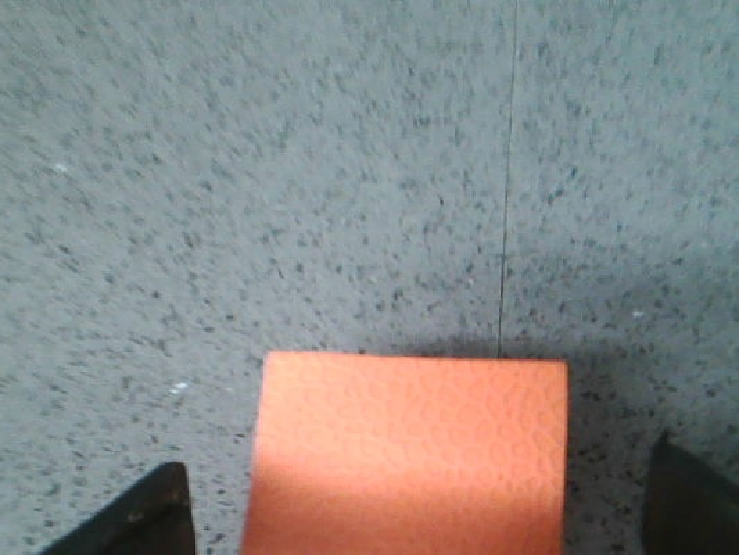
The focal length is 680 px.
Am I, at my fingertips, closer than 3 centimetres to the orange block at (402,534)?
Yep.
